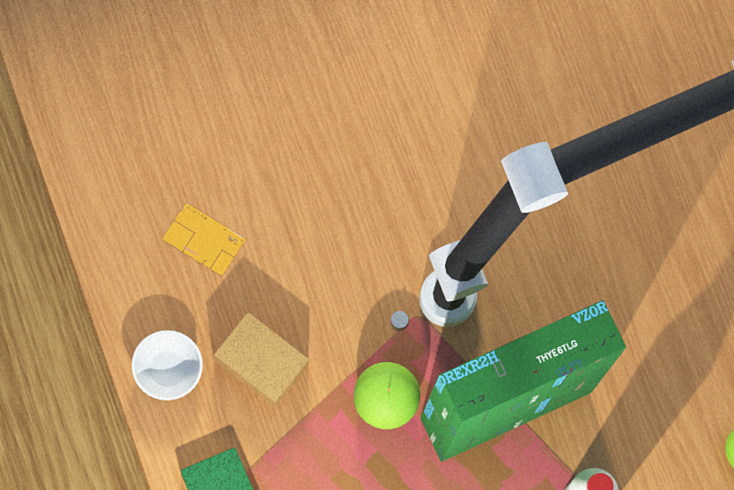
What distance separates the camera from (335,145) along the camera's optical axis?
3385 mm

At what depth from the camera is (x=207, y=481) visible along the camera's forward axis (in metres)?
3.263

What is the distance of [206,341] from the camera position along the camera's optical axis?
332.4 centimetres

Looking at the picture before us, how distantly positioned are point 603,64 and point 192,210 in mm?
543

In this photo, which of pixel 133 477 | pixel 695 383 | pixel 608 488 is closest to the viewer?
pixel 608 488

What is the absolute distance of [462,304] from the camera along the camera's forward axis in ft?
10.871

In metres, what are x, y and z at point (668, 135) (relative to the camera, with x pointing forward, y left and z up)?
(2.909, -0.319, 0.116)

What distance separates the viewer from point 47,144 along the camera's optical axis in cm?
336.8

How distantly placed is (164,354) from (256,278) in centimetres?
14.6

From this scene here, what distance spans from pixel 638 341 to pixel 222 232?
52.3cm

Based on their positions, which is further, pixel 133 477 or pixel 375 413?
pixel 133 477

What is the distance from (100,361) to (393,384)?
1000mm

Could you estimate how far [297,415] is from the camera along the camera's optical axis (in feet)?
10.861

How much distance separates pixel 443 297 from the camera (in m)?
3.255

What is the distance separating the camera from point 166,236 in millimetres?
3349

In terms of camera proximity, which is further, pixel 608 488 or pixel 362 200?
pixel 362 200

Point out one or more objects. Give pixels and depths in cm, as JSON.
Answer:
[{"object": "bowl", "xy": [167, 365], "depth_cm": 331.2}, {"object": "card", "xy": [203, 239], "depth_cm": 335.1}]

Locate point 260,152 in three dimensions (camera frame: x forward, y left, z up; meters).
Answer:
(3.379, 0.131, 0.113)
